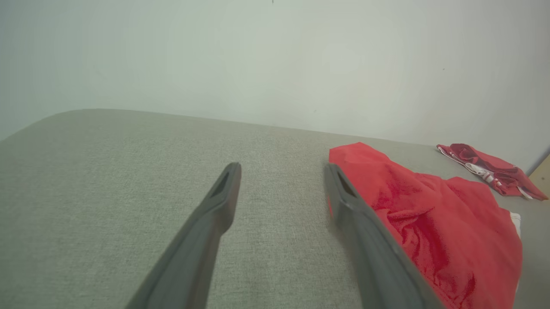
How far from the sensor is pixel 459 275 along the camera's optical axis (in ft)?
0.559

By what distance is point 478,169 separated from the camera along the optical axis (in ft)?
1.477

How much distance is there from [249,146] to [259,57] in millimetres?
325

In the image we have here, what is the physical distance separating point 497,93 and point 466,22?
1.121 feet

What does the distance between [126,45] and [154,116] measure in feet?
0.832

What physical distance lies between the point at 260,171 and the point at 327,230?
12.0 centimetres

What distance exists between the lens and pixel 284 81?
1.960ft

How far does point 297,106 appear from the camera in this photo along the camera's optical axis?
643 millimetres

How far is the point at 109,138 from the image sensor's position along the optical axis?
30.6 cm

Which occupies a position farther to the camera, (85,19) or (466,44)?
(466,44)

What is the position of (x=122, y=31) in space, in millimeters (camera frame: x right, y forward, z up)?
(-368, 472, 314)

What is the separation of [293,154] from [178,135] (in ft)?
0.642

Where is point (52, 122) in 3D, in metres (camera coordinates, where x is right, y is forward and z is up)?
(-0.385, 0.334, 0.069)

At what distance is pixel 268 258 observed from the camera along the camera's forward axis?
0.642ft

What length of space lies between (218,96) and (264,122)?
15.6 cm

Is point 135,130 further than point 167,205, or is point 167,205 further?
point 135,130

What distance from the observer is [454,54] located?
2.070ft

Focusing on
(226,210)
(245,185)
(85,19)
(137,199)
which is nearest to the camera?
(226,210)

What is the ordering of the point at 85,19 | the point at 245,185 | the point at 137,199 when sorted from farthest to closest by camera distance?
1. the point at 85,19
2. the point at 245,185
3. the point at 137,199

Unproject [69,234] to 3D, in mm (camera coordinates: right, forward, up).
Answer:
(-186, 175, -64)

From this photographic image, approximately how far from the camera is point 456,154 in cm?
51.1

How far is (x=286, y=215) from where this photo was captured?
0.239 metres
